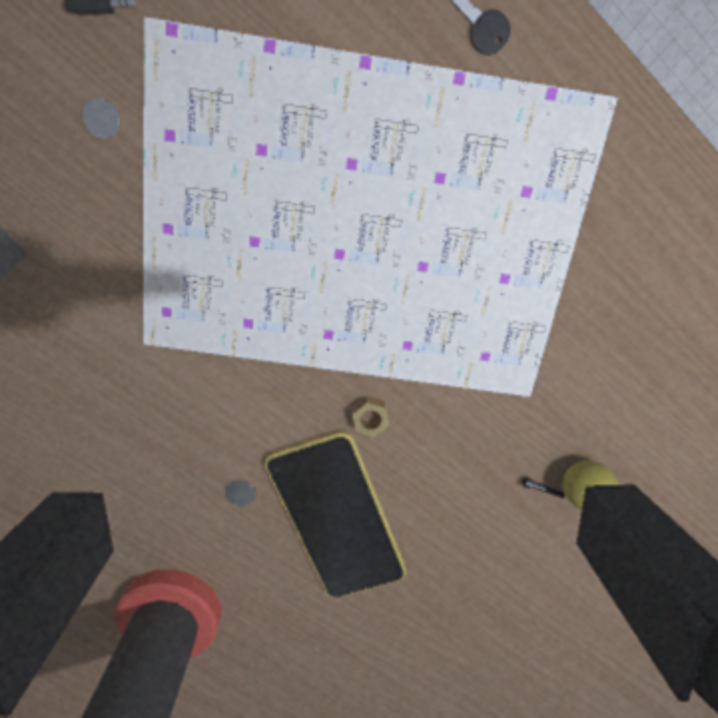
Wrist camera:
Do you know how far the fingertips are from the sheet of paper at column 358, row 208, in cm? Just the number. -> 27.5
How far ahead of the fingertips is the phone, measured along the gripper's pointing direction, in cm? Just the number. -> 26.8
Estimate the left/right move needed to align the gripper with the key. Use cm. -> right: 8.6
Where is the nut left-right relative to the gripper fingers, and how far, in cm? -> right: 2.1
